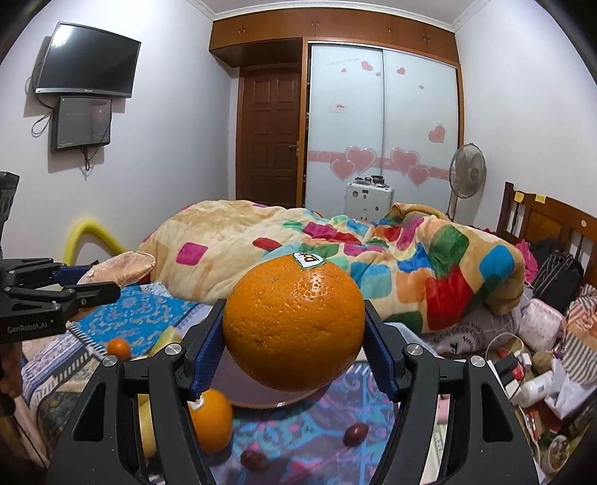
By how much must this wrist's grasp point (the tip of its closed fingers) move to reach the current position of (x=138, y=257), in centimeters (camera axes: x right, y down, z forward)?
(-13.9, -2.7, 4.5)

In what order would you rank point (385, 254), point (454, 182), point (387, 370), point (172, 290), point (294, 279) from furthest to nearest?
1. point (454, 182)
2. point (385, 254)
3. point (172, 290)
4. point (294, 279)
5. point (387, 370)

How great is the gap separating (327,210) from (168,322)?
1.920 m

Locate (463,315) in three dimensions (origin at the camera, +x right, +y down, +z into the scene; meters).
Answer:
(0.412, 0.162, 0.424)

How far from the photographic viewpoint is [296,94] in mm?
2288

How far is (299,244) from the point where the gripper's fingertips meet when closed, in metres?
0.582

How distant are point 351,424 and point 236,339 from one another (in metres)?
0.195

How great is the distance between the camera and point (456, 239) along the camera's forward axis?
527 mm

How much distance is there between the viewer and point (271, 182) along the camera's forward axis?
8.961 ft

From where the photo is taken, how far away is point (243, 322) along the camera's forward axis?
8.1cm

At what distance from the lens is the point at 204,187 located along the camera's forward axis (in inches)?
90.07

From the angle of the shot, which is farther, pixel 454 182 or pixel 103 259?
pixel 454 182

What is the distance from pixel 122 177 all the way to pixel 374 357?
1.666 metres

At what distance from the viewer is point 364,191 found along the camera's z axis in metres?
1.640

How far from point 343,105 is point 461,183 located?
1209 mm

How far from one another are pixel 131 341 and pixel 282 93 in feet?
9.342

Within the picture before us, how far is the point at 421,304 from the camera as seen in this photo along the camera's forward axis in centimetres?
47.7

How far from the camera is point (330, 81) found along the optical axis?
1.686m

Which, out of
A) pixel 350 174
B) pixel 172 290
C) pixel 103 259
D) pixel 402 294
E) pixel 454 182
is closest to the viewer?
pixel 402 294

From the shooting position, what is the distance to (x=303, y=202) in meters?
2.143

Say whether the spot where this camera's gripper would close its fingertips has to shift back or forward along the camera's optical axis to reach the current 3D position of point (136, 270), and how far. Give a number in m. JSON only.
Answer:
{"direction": "forward", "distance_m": 0.036}

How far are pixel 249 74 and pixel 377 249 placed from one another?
2.826 metres

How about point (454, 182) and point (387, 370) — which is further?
point (454, 182)

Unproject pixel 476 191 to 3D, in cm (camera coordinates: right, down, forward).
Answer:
(142.4, -43.4, 132.0)

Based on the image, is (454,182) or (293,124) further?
(293,124)

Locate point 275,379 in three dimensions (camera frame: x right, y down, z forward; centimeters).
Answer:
(-0.6, 4.9, 7.6)

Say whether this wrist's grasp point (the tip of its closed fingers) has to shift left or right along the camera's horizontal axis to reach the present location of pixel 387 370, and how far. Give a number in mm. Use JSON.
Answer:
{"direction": "right", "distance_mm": 30}
